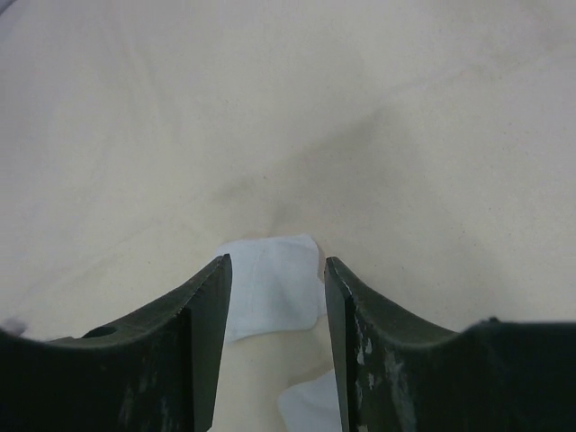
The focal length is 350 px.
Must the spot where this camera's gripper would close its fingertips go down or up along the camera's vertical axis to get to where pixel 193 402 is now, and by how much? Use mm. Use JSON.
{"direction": "down", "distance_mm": 29}

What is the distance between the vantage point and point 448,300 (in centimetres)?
16.2

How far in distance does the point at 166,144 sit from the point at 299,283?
0.420 ft

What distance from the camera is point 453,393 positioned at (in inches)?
1.52

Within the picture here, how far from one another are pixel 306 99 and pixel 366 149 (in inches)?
1.86

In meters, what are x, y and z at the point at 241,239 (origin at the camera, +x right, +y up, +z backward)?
(-0.028, -0.012, -0.203)

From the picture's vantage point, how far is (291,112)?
203 mm

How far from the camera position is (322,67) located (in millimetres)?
200

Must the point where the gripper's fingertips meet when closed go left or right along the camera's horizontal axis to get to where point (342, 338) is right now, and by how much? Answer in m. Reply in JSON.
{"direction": "right", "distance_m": 0.020}

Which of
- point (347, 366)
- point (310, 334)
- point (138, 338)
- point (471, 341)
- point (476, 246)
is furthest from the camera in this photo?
point (310, 334)

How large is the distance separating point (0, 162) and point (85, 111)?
0.325 ft

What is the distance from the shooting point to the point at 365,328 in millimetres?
74

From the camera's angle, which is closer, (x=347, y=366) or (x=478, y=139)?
(x=347, y=366)

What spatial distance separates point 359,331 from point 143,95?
0.769 feet

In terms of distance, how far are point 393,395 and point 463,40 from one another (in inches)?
7.14

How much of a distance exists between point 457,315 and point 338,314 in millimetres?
86

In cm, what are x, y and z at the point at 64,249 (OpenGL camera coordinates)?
(-16.3, -2.2, -25.1)

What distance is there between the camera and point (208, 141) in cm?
22.0

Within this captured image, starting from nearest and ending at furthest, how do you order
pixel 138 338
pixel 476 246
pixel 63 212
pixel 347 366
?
pixel 138 338
pixel 347 366
pixel 476 246
pixel 63 212

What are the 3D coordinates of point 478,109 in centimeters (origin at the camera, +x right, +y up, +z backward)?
(9.0, 5.3, -16.8)

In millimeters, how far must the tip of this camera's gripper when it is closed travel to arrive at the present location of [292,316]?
50

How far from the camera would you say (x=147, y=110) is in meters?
0.242

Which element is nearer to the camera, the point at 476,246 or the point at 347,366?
the point at 347,366

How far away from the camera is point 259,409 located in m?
0.186

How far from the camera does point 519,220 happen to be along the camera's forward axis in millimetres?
156

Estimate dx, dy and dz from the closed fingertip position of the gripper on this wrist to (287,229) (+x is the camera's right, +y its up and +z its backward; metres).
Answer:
(0.004, 0.013, -0.045)

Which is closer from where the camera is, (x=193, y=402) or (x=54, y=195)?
(x=193, y=402)
